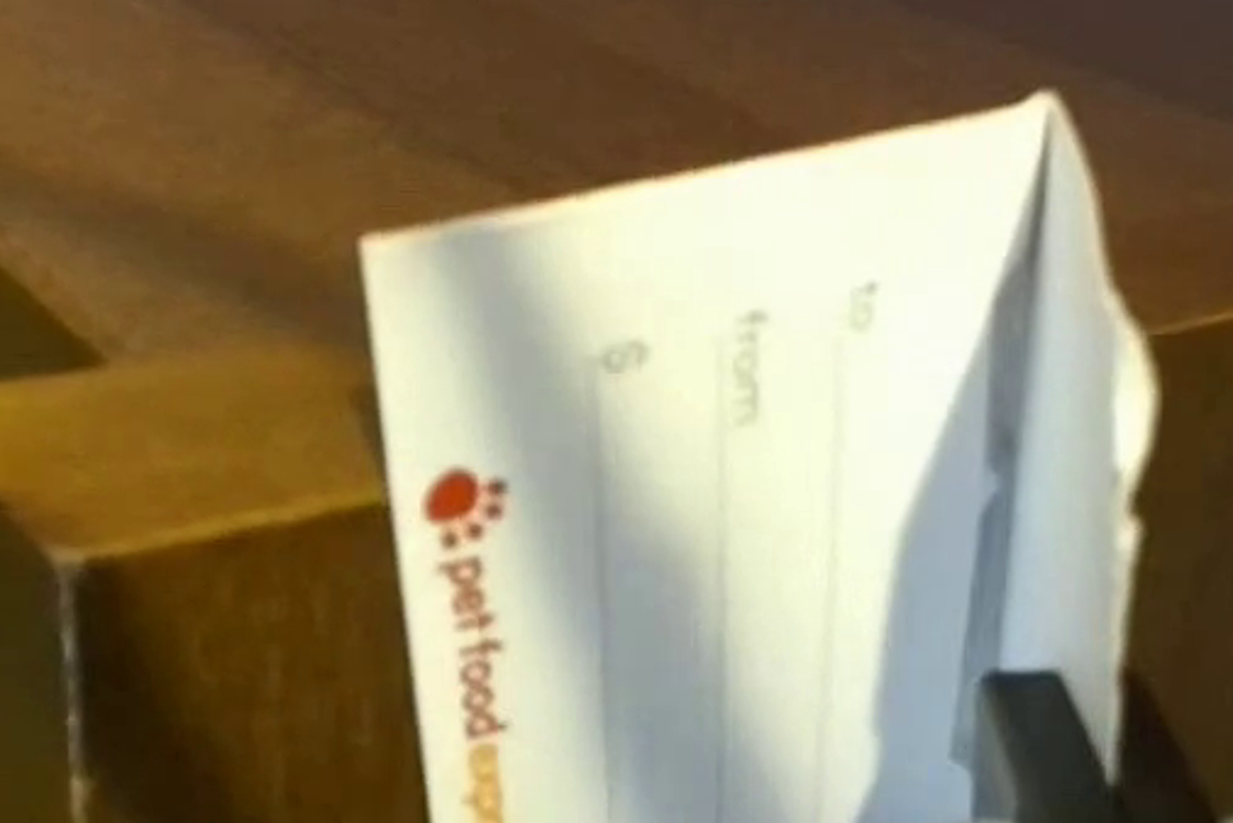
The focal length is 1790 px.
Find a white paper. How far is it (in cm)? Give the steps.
Pixel: (770, 377)
Opposite edges: (408, 640), (1132, 487)
Size in the image = sqrt((1132 - 408)**2 + (640 - 487)**2) = 740 px
Actual size ~ 6.4 cm
Depth = focal length * actual size / size in the image = 1790 * 6.4 / 740 = 15.5 cm
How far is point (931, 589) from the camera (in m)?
0.171
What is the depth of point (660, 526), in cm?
16.0
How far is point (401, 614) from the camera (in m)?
0.159
